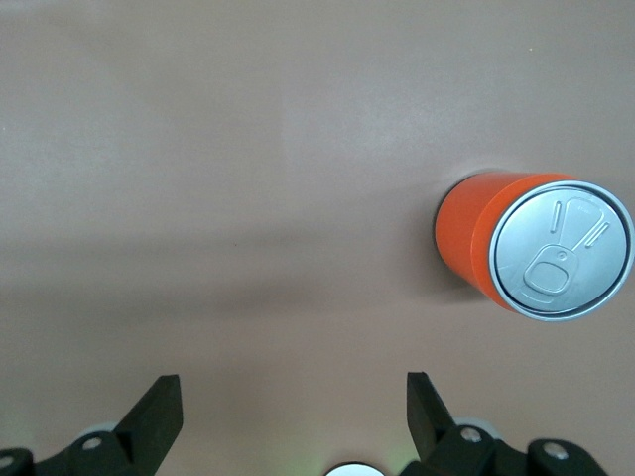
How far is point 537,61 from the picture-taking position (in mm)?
584

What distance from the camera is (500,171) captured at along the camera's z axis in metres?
0.62

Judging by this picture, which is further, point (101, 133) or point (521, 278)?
point (101, 133)

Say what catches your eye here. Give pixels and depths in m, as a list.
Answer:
- table (296, 397): 0.703 m

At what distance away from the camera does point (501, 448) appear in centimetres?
10.5

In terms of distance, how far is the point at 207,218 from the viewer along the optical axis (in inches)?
25.47

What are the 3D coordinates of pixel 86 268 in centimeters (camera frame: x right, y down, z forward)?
(-41.0, 5.0, 67.0)

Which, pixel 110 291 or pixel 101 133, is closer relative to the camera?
pixel 101 133

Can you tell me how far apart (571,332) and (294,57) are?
2.159 ft

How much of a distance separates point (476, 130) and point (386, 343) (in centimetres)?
38.7

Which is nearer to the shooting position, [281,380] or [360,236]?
[360,236]

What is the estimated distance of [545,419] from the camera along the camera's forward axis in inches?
27.33

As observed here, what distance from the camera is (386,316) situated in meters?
0.67

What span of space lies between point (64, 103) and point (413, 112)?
56.3cm

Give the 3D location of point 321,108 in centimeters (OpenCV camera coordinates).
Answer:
(0.3, -20.8, 60.8)

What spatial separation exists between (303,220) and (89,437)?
541 millimetres

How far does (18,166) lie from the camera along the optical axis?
0.64 metres

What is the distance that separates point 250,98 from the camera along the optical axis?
609 mm
